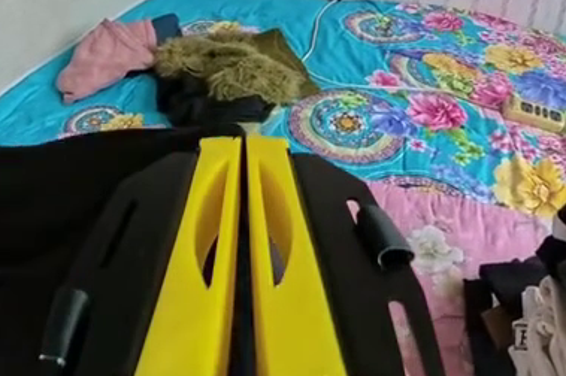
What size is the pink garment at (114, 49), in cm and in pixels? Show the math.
Physical size: about 41.8 cm
Edges: (56, 78), (154, 30)
Size in pixels = sqrt((154 - 56)^2 + (78 - 30)^2) = 109 px
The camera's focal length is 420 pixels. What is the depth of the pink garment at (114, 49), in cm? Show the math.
Depth = focal length * physical size / size in pixels = 420 * 41.8 / 109 = 161.1 cm
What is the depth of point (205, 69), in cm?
136.2
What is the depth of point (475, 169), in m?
1.007
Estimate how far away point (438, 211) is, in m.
0.919
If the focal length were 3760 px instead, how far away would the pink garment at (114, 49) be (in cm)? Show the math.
Depth = focal length * physical size / size in pixels = 3760 * 41.8 / 109 = 1441.9 cm
